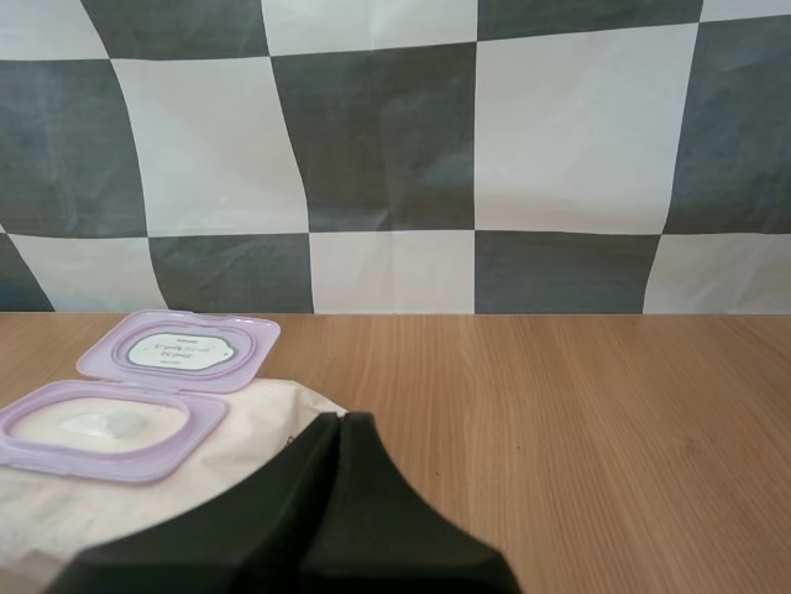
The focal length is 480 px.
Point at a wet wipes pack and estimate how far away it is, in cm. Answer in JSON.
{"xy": [127, 427], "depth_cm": 22.8}
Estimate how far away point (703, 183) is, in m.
0.381
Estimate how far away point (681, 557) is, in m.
0.243
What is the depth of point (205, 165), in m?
0.427
